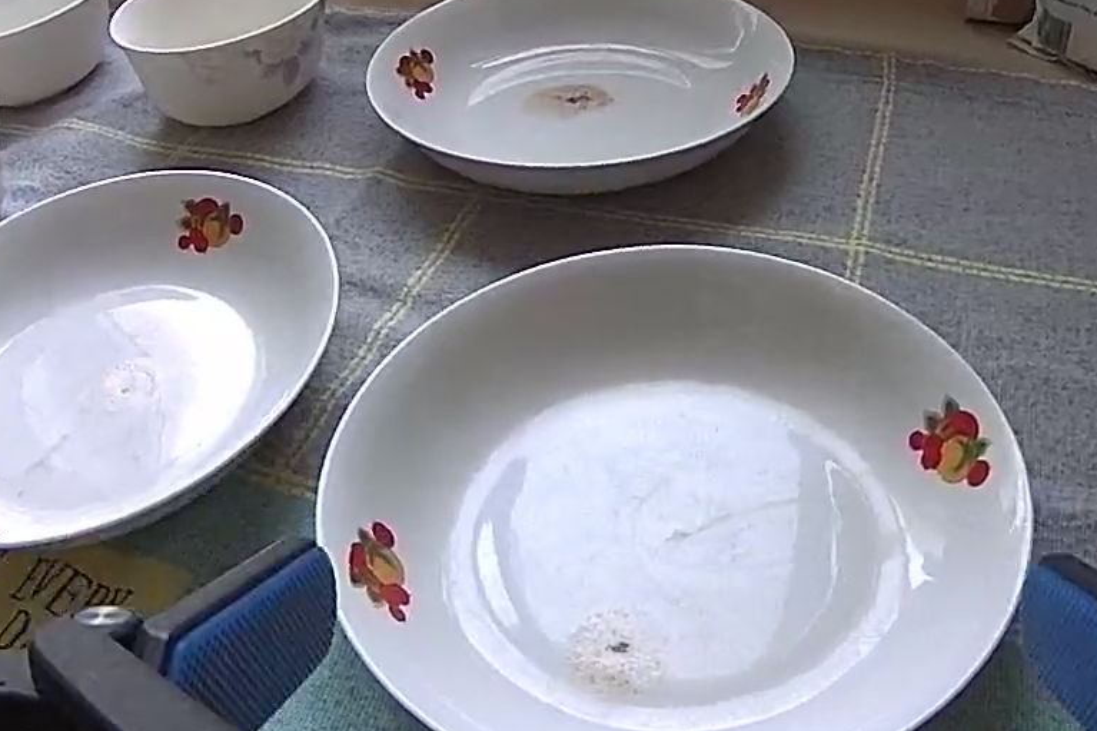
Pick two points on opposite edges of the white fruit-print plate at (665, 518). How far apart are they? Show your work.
True size ≈ 17.6 cm
Edges: (318, 523), (1030, 523)
Apparent size = 1030 - 318 = 712 px
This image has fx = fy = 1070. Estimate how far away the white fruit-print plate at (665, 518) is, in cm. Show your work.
Distance from the camera = focal length · true size / apparent size = 1070 · 17.6 / 712 = 26.4 cm
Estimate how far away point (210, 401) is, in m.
0.316
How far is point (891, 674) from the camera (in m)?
0.231
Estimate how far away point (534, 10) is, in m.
0.493
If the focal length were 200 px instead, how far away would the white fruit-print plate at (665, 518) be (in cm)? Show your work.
Distance from the camera = focal length · true size / apparent size = 200 · 17.6 / 712 = 4.9 cm
